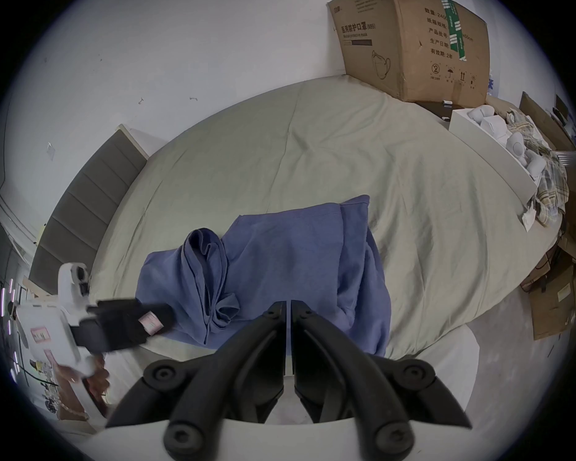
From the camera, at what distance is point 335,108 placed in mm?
443

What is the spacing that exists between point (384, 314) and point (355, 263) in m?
0.066

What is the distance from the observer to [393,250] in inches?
7.69

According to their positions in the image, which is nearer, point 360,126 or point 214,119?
point 360,126

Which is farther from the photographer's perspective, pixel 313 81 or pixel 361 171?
pixel 313 81

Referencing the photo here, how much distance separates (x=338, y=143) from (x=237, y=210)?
24.9cm

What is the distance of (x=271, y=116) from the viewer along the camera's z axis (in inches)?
20.53

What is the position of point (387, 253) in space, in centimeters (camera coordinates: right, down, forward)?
(12.4, 2.9, 19.6)

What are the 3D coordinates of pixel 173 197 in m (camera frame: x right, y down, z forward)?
(-0.327, -0.095, 0.429)

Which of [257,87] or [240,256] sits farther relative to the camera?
[257,87]

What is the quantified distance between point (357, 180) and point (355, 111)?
0.974 ft

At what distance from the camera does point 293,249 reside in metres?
0.223

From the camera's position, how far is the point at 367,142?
1.034 ft

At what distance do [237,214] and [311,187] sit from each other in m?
0.138

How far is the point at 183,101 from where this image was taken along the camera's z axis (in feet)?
2.542

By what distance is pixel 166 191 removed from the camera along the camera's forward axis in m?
0.469

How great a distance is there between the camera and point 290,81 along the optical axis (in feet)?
2.589

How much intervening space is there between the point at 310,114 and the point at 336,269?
18.59 inches

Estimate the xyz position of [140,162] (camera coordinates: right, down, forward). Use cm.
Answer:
(-107.7, -50.1, 92.1)

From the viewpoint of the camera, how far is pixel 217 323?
186 mm

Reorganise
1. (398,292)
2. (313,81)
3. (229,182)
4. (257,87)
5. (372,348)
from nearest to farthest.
(372,348) < (398,292) < (229,182) < (313,81) < (257,87)

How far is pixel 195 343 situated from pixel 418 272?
1.023ft

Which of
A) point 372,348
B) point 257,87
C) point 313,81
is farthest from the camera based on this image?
point 257,87
